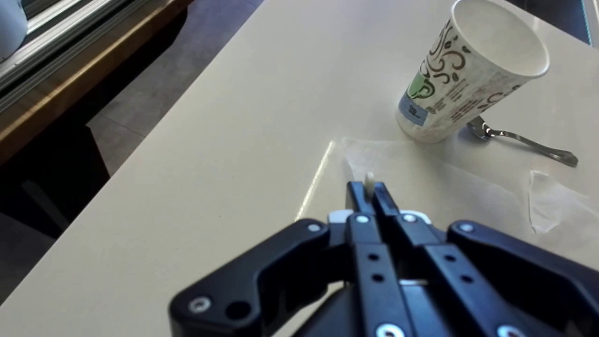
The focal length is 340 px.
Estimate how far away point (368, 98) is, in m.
0.36
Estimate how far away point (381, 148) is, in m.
0.33
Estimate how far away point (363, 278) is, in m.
0.09
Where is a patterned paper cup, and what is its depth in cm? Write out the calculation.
Position in the image: (446, 97)
Opposite edges: (439, 34), (487, 109)
Size in the image = sqrt((487 - 439)**2 + (109 - 34)**2) = 89 px
Real size ~ 7.4 cm
Depth = focal length * real size / size in the image = 340 * 7.4 / 89 = 28.3 cm
